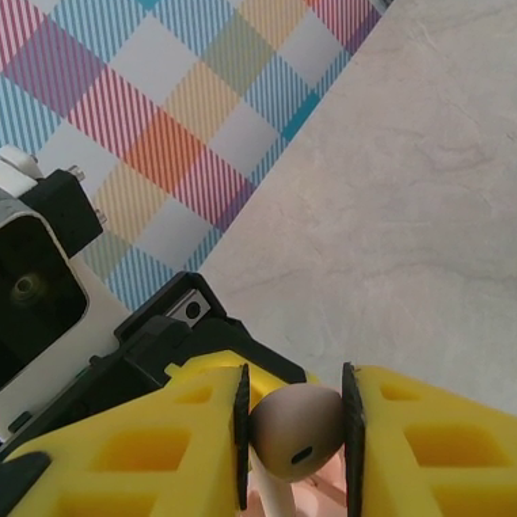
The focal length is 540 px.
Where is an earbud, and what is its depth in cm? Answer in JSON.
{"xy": [296, 425], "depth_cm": 8.6}
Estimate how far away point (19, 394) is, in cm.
15.4
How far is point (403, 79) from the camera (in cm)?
67.3
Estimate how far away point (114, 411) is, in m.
0.073
